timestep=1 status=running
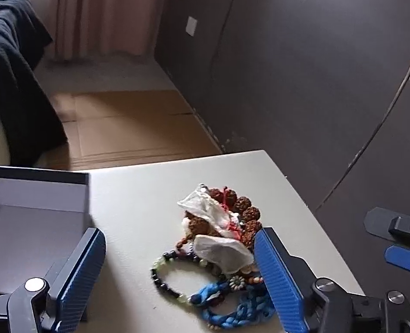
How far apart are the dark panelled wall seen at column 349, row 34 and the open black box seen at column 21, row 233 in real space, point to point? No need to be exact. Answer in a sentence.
distance from the dark panelled wall seen at column 349, row 34 to the open black box seen at column 21, row 233 is roughly 77 centimeters
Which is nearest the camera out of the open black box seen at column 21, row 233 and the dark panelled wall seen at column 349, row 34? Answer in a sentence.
Of the open black box seen at column 21, row 233 and the dark panelled wall seen at column 349, row 34, the lower depth value goes to the open black box.
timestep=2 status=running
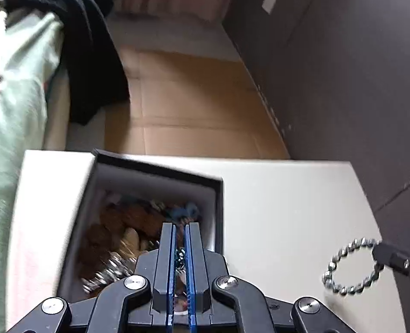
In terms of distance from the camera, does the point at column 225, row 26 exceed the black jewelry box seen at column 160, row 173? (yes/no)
Yes
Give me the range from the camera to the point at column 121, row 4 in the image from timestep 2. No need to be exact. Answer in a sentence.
The point at column 121, row 4 in the image from timestep 2 is at a depth of 121 centimeters.
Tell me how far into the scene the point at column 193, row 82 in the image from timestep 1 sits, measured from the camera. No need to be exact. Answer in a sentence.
From where the picture was taken, the point at column 193, row 82 in the image from timestep 1 is about 126 centimeters away.
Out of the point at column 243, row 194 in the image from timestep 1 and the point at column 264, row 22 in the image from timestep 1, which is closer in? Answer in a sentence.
Weighing the point at column 243, row 194 in the image from timestep 1 against the point at column 264, row 22 in the image from timestep 1 for camera distance, the nearer is the point at column 243, row 194 in the image from timestep 1.
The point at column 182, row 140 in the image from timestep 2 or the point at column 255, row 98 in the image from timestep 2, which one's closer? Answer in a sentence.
In the comparison between the point at column 255, row 98 in the image from timestep 2 and the point at column 182, row 140 in the image from timestep 2, the closer to the camera is the point at column 182, row 140 in the image from timestep 2.
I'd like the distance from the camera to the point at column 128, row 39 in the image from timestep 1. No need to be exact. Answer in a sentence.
The range from the camera to the point at column 128, row 39 in the image from timestep 1 is 142 centimeters.
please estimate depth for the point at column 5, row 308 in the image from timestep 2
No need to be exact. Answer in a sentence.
The depth of the point at column 5, row 308 in the image from timestep 2 is 15 centimeters.
